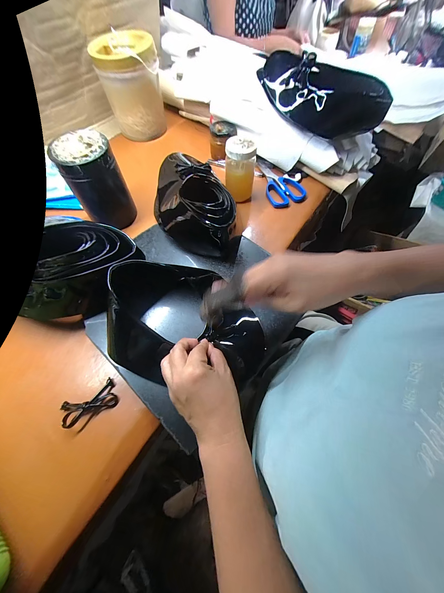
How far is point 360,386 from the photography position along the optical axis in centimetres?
20.3

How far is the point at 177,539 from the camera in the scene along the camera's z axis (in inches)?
29.52

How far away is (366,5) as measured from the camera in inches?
46.05

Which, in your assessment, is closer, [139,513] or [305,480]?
[305,480]

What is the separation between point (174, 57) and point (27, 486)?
0.994 m

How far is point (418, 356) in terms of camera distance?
180 mm

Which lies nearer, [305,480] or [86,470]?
[305,480]

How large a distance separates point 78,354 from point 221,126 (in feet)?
1.824

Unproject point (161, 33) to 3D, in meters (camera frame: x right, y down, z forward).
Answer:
(-0.175, -0.755, 0.644)

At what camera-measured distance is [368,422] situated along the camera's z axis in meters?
0.178

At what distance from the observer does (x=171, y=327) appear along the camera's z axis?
0.352 meters

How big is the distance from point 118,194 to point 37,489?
0.464 metres

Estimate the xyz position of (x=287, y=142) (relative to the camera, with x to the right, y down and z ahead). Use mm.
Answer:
(147, -346, 502)

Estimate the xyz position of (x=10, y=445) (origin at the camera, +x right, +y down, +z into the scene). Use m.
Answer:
(-0.276, 0.194, 0.291)

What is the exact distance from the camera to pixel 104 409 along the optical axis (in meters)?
0.317

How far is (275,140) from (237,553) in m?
0.668

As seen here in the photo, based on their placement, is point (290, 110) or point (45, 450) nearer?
point (45, 450)

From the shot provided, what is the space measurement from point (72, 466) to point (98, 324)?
7.32 inches

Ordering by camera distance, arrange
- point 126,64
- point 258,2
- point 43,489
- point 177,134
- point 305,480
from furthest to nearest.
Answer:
point 258,2, point 177,134, point 126,64, point 43,489, point 305,480

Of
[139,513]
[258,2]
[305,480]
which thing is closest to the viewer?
[305,480]

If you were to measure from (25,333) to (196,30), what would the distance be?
0.816 meters

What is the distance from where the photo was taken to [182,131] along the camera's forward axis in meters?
0.661

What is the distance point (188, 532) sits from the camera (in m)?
0.760
